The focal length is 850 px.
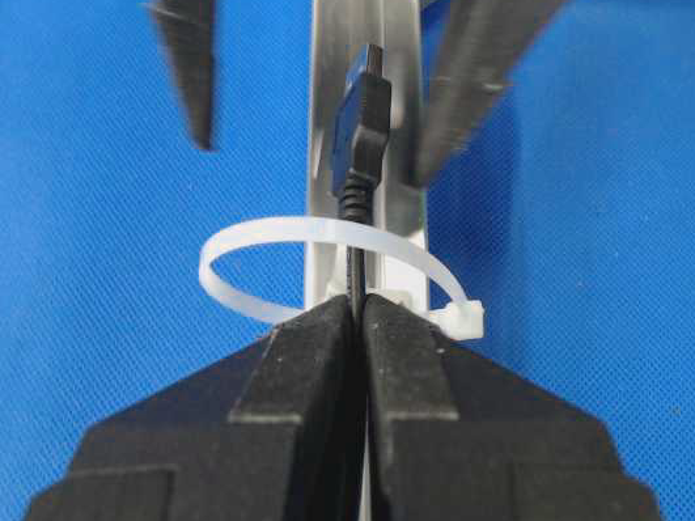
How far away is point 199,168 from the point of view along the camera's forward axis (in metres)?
0.24

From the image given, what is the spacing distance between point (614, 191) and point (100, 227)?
145 millimetres

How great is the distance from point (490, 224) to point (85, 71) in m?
0.13

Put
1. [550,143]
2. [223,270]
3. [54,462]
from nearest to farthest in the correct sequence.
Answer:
1. [54,462]
2. [223,270]
3. [550,143]

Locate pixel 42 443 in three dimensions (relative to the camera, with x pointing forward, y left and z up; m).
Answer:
(0.205, 0.074, -0.044)

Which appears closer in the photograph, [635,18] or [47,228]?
[47,228]

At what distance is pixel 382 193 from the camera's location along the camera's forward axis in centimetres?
21.2

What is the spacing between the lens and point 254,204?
0.24 metres

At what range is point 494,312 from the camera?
226mm

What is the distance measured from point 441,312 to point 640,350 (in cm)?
6.9

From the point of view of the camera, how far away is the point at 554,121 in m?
0.26

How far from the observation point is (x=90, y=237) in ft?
0.76

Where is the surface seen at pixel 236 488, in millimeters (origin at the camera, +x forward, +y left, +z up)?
(70, 9, -19)

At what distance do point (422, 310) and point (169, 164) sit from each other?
9.3cm

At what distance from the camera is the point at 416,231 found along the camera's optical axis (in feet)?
0.67

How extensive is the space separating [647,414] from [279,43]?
0.15 m

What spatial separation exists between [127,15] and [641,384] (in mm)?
186

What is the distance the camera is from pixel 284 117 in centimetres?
25.1

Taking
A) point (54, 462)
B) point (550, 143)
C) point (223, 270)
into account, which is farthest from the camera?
point (550, 143)

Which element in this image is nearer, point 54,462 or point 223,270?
point 54,462

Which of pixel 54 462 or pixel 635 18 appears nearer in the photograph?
pixel 54 462

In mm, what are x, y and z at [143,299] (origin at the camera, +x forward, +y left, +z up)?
(223, 53, -10)

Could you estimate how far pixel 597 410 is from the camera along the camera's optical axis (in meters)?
0.21
